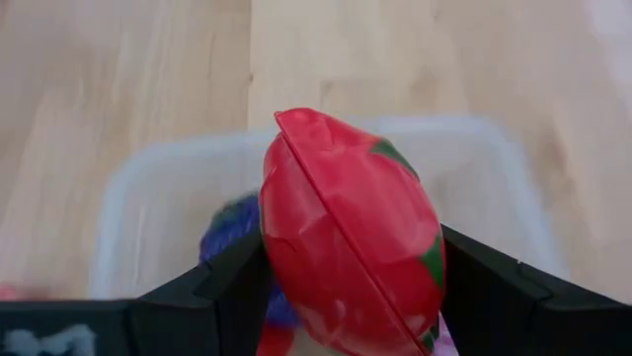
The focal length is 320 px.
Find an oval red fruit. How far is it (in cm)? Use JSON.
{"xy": [351, 232], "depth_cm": 6.7}
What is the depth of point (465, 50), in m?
0.219
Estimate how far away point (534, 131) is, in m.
0.196
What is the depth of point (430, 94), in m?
0.208
